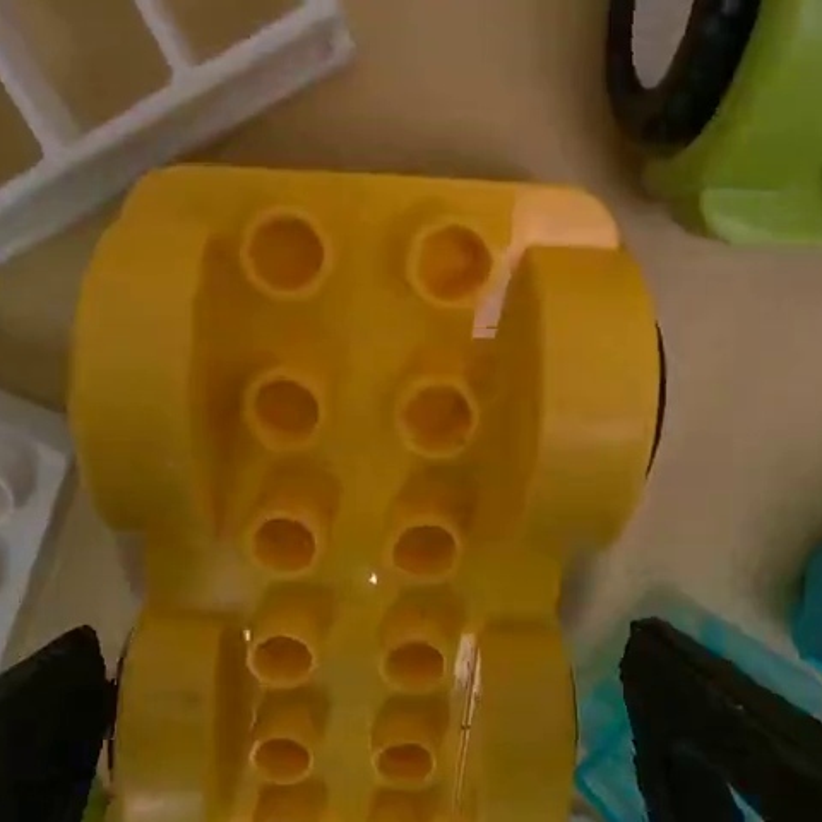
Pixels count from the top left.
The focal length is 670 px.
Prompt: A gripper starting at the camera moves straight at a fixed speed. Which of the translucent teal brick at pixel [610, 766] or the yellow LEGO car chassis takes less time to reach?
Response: the yellow LEGO car chassis

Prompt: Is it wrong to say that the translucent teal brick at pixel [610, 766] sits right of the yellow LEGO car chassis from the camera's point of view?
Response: no

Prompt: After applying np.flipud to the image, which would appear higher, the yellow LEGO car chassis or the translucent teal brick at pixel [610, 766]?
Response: the translucent teal brick

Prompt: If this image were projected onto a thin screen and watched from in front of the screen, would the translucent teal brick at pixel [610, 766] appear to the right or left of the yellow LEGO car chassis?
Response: right

